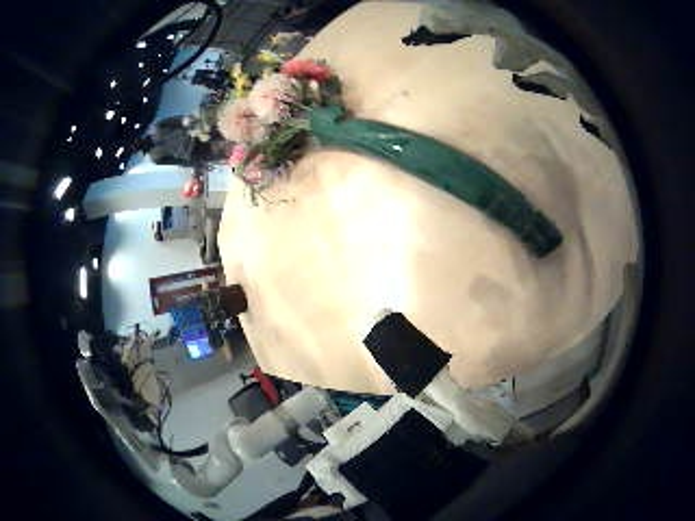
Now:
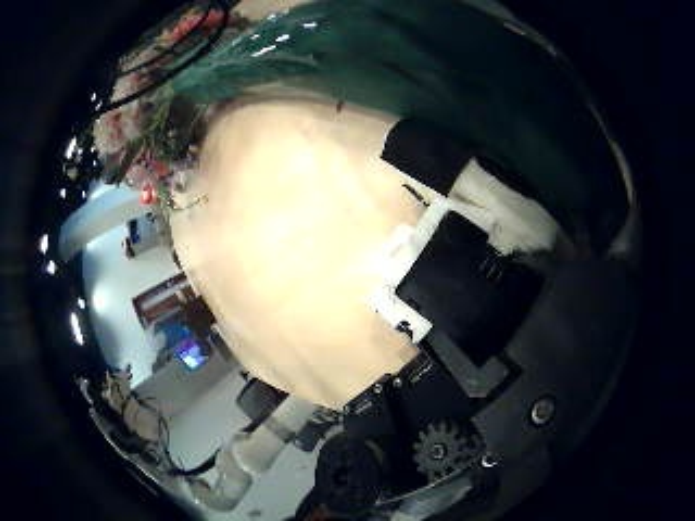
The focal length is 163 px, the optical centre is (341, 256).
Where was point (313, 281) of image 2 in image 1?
[373, 258]
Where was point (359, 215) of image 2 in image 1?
[405, 223]
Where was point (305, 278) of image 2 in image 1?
[368, 257]
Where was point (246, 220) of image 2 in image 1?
[332, 221]
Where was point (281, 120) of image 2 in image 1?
[369, 171]
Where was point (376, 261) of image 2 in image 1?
[410, 245]
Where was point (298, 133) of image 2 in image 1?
[379, 181]
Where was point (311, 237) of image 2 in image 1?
[378, 233]
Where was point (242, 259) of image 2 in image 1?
[317, 247]
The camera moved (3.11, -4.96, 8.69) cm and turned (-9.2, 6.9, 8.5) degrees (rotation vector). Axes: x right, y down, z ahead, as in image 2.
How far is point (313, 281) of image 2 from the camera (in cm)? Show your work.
Match in image 1: (373, 258)
Lens distortion: small
With the camera's turn undone = (373, 258) rotated by (9.2, -6.9, -8.5) degrees = (351, 229)
Shift in y = 229 - 281 = -52 px
Pixels from centre = 229 - 256 = -27 px
Depth = (focal length * move down - pixels from centre * move ahead) / shift = (163 * (-4.96) - (-27) * 8.69) / (-52) = (-808.48 - (-234.63)) / (-52) = -573.85 / (-52) = 11.0 cm
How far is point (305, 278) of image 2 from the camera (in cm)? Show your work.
Match in image 1: (368, 257)
Lens distortion: small
With the camera's turn undone = (368, 257) rotated by (9.2, -6.9, -8.5) degrees = (346, 228)
Shift in y = 228 - 278 = -50 px
Pixels from centre = 228 - 256 = -28 px
Depth = (focal length * move down - pixels from centre * move ahead) / shift = (163 * (-4.96) - (-28) * 8.69) / (-50) = (-808.48 - (-243.32)) / (-50) = -565.16 / (-50) = 11.3 cm
